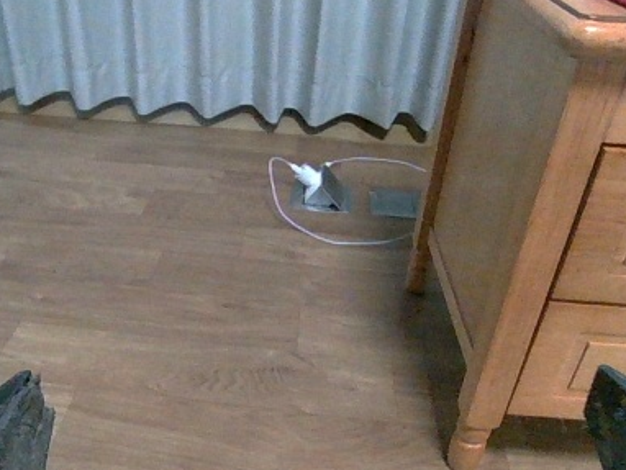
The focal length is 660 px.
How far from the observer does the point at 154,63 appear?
1.530 metres

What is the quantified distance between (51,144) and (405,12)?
838 millimetres

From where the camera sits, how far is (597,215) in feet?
1.871

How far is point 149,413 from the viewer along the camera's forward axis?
799 millimetres

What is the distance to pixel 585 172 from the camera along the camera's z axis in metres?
0.547

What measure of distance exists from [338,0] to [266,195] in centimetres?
47.7

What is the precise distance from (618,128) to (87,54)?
4.204ft

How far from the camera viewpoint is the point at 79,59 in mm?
1492

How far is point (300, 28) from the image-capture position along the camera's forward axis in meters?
1.502

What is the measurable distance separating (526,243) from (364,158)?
953 mm

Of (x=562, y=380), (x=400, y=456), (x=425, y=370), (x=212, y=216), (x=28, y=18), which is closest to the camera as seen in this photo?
(x=562, y=380)

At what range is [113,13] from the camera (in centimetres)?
146.9

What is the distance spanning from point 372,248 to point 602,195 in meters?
0.638

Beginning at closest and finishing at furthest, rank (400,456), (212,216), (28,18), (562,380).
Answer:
(562,380), (400,456), (212,216), (28,18)

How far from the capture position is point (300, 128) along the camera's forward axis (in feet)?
5.325

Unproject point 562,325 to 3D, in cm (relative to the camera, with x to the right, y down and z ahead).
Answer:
(23.1, 8.5, 63.2)

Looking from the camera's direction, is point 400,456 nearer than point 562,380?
No

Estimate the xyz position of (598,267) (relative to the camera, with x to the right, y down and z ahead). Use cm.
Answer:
(24.8, 3.0, 59.8)

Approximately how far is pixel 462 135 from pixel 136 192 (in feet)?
2.259

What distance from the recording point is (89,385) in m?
0.827

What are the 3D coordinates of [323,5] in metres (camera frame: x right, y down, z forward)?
(0.020, -0.498, 1.457)

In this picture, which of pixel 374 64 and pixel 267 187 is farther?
pixel 374 64
